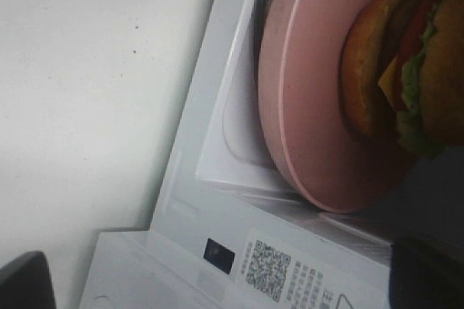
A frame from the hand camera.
1. how much to move the arm left or right and up or down so it lines up with the burger
right: 126mm and up: 29mm
2. how far forward along the tool axis is the burger relative to the finger tips
168mm
3. Determine the left-right offset of the pink plate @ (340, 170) from the fingertips.
right: 97mm
